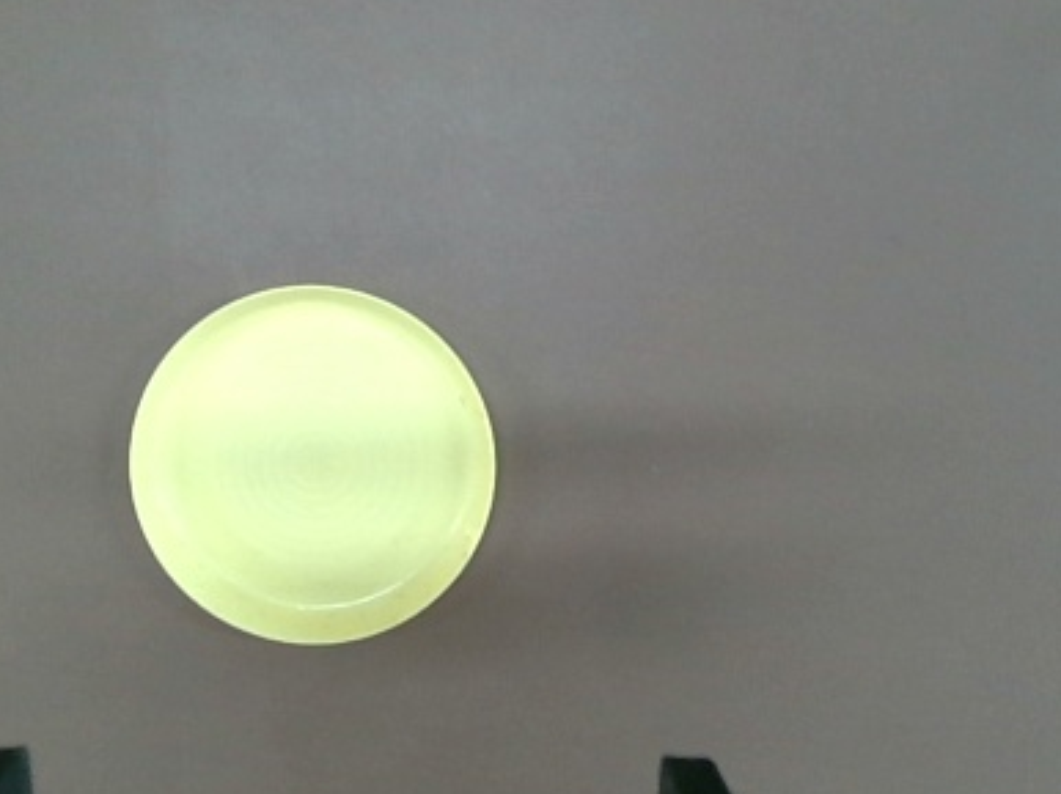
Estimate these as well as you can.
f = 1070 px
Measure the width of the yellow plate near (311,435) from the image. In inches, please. 7
